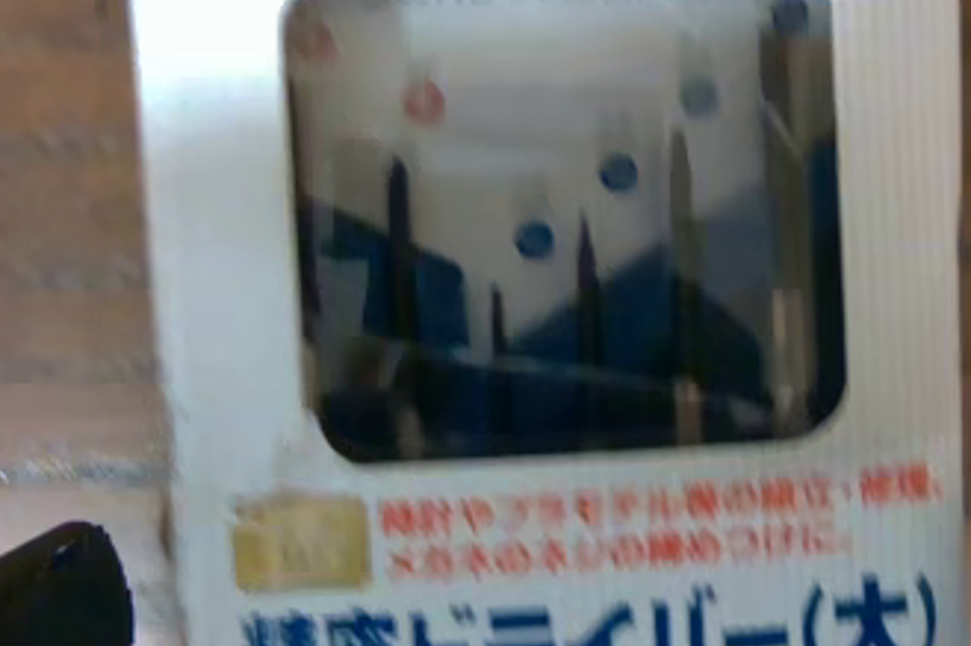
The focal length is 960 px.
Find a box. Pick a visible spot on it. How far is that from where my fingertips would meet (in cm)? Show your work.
Where the fingertips would meet: pixel (556, 601), depth ≈ 9.5 cm
Box: pixel (550, 7), depth ≈ 9.7 cm
Ahead = object depth − fingertip depth = 9.7 − 9.5 = 0.2 cm
Right of the fingertips ≈ -0.1 cm
Down from the fingertips ≈ -5.9 cm
Total distance = √(ahead² + right² + down²) = √(0.2² + (-0.1)² + (-5.9)²) = 5.9 cm
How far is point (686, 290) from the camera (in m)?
0.097
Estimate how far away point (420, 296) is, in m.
0.095
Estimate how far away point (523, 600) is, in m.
0.085
